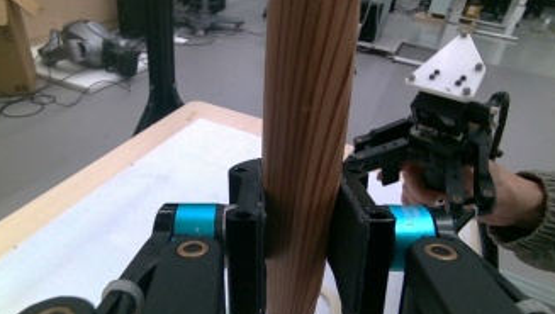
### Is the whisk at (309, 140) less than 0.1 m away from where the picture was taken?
Yep.

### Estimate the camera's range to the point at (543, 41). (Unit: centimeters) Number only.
466.5

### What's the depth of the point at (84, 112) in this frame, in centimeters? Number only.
193.4

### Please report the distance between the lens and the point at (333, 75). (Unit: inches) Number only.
3.1

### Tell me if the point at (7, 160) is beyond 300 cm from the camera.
Nope.

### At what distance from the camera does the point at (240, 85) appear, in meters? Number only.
2.483

